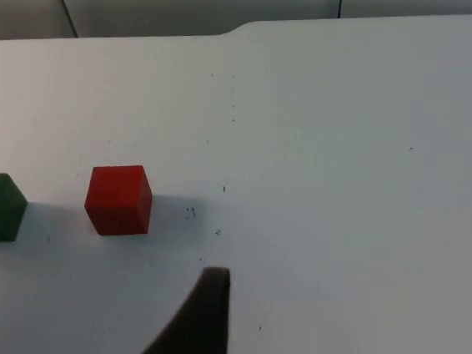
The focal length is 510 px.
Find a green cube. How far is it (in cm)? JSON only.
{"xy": [2, 207], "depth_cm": 49.1}
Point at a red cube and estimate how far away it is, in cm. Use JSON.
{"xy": [118, 199], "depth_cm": 48.1}
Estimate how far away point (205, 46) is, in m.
0.699
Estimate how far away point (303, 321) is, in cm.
44.8
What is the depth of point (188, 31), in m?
0.793
